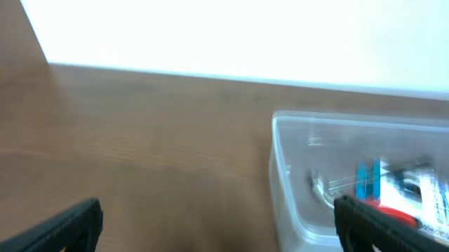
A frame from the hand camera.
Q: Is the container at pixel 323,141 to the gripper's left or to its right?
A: Right for the container at pixel 323,141.
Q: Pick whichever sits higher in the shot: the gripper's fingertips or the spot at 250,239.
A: The gripper's fingertips are higher in the shot.
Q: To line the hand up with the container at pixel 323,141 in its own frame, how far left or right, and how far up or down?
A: Move 153 millimeters to the right and 105 millimeters down.
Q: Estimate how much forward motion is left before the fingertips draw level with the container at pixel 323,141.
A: That'd be 239 millimeters.
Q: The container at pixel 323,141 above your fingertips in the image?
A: Yes.
